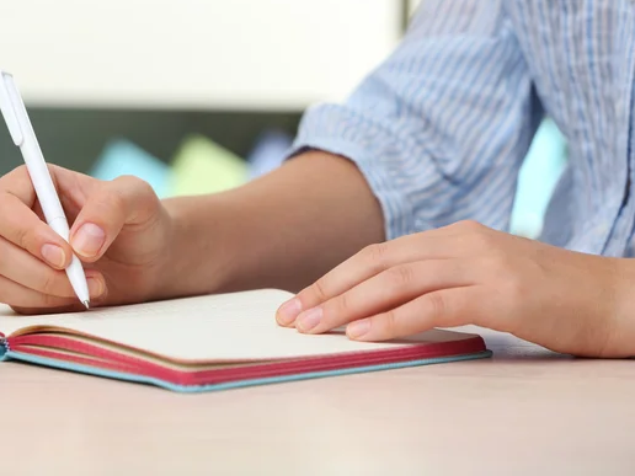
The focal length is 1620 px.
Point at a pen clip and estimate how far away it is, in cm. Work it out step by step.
Pixel: (9, 103)
Opposite edges: (0, 71), (20, 144)
Span in pixels = √((20 − 0)² + (144 − 71)²) = 76 px
Physical span ≈ 4.1 cm
Depth = focal length × physical span / span in pixels = 1620 × 4.1 / 76 = 87.4 cm
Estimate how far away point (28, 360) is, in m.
0.77
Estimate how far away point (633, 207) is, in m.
1.03
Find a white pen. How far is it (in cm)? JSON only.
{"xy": [36, 170], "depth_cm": 87.3}
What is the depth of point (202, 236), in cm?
97.6
